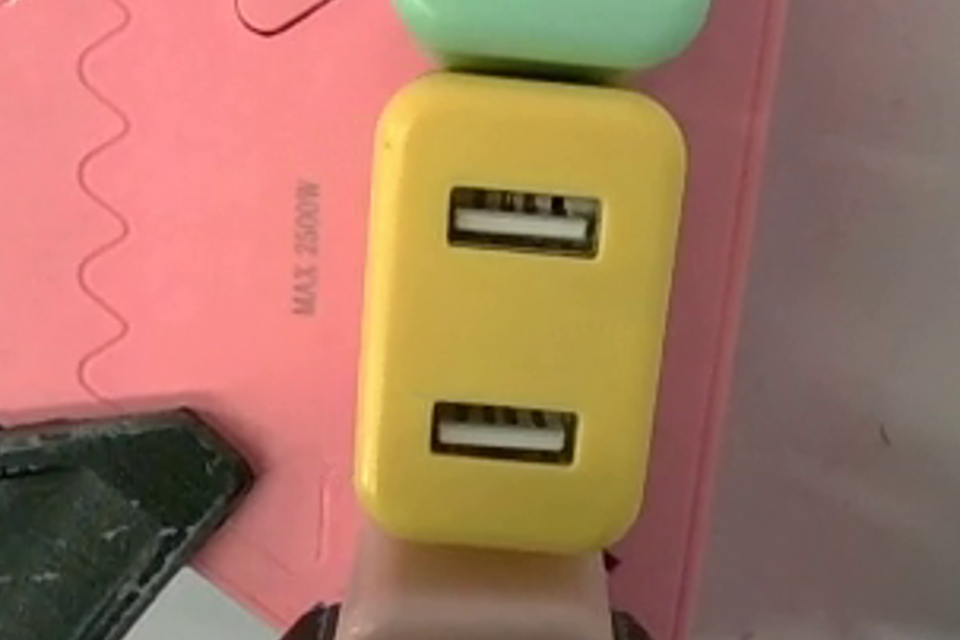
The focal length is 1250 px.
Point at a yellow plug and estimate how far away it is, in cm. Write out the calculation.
Position in the image: (527, 191)
Edges: (499, 545), (536, 84)
Size in the image = sqrt((536 - 499)**2 + (545 - 84)**2) = 462 px
Actual size ~ 4.1 cm
Distance = focal length * actual size / size in the image = 1250 * 4.1 / 462 = 11.1 cm
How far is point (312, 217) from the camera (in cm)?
14.1
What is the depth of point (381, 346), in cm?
11.1
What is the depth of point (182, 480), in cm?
14.8
